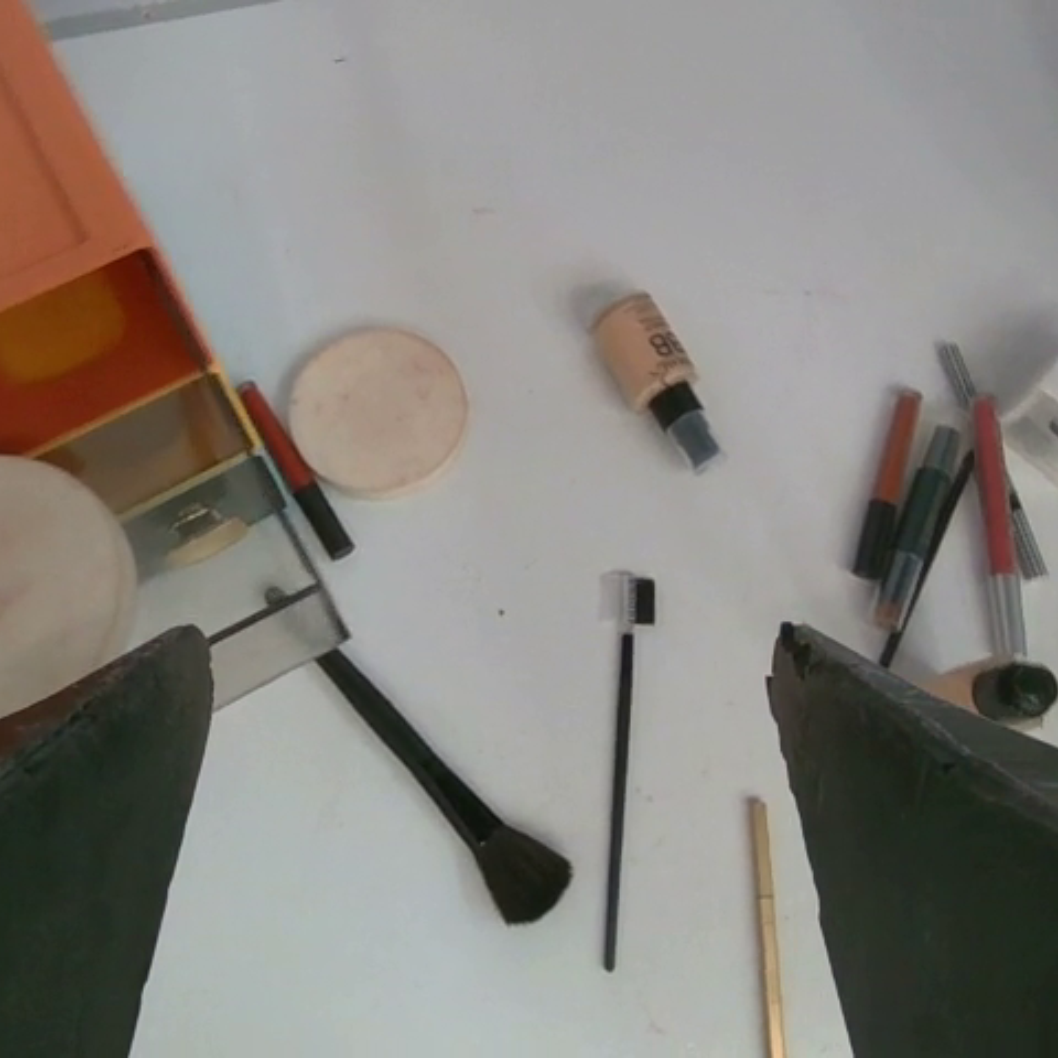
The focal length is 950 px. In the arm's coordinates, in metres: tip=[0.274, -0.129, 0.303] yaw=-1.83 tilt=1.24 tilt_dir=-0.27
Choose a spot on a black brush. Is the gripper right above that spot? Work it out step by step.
Black brush: pixel (430, 770)
Going straight down, the gripper lands at: (478, 798)
Gap right in the image ≈ -0.022 m
Gap up in the image ≈ 0.012 m
Image right, in the arm's axes = (cos(yaw), sin(yaw)) = (cos(-1.83), sin(-1.83)) = (-0.256, -0.967)
Image up, in the arm's axes = (-sin(yaw), cos(yaw)) = (0.967, -0.256)
Move = gap right * image right + gap up * image up = -0.022 * (-0.256, -0.967) + 0.012 * (0.967, -0.256) = (0.017, 0.018) m
Goal = tip + move = (0.274, -0.129) + (0.017, 0.018) = (0.291, -0.111) m
Length of the move = sqrt(0.017^2 + 0.018^2) = 0.025 m
Lined up (within 0.02 m)? 0.025 >= 0.02, so no
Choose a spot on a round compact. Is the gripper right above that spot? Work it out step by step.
Round compact: pixel (378, 411)
Going straight down, the gripper lands at: (478, 798)
Gap right in the image ≈ -0.051 m
Gap up in the image ≈ 0.186 m
Image right, in the arm's axes = (cos(yaw), sin(yaw)) = (cos(-1.83), sin(-1.83)) = (-0.256, -0.967)
Image up, in the arm's axes = (-sin(yaw), cos(yaw)) = (0.967, -0.256)
Move = gap right * image right + gap up * image up = -0.051 * (-0.256, -0.967) + 0.186 * (0.967, -0.256) = (0.193, 0.002) m
Goal = tip + move = (0.274, -0.129) + (0.193, 0.002) = (0.467, -0.127) m
Length of the move = sqrt(0.193^2 + 0.002^2) = 0.193 m
Lined up (within 0.02 m)? 0.193 >= 0.02, so no
